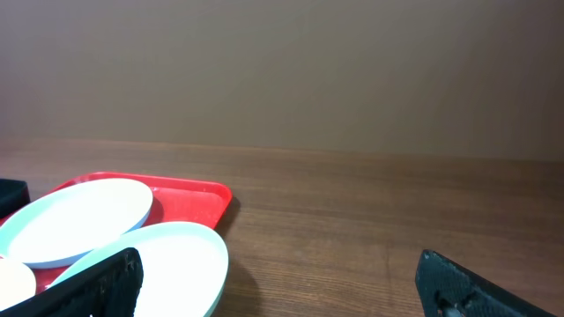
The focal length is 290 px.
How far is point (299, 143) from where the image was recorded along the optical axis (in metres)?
0.631

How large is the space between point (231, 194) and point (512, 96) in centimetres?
53.6

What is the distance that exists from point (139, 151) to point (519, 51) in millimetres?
760

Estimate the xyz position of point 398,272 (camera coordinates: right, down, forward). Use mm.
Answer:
(134, 130, 320)

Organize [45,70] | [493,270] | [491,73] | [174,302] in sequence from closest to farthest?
[174,302] → [493,270] → [491,73] → [45,70]

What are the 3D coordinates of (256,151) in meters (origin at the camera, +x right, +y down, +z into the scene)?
(-0.049, -0.012, 0.625)

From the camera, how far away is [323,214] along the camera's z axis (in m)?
0.420

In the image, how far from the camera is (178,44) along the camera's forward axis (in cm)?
58.7

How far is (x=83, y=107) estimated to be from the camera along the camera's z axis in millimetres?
690

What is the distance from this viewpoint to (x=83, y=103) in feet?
2.246

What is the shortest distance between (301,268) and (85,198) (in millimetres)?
364

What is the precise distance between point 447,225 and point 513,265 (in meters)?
0.081

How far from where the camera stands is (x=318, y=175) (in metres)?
0.527

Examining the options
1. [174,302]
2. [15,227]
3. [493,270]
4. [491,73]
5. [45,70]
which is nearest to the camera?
[174,302]

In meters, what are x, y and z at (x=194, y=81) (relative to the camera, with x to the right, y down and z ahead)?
(-0.183, -0.164, 0.614)

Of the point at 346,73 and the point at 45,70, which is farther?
the point at 45,70

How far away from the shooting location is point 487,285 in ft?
0.223

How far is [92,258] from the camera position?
30.8 cm

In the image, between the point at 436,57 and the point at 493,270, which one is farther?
the point at 436,57

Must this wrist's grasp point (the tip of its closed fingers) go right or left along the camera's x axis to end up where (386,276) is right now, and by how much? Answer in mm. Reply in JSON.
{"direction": "right", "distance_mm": 119}

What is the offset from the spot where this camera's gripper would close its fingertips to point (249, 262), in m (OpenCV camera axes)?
(-0.035, 0.089, 0.241)

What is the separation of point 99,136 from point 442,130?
2.609 feet

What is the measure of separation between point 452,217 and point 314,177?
22.3 cm

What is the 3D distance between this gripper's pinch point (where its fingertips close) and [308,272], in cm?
24.9

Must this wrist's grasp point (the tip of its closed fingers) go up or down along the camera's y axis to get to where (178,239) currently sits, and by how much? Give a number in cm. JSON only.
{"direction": "down", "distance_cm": 6.3}

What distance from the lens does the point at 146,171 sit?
548 mm
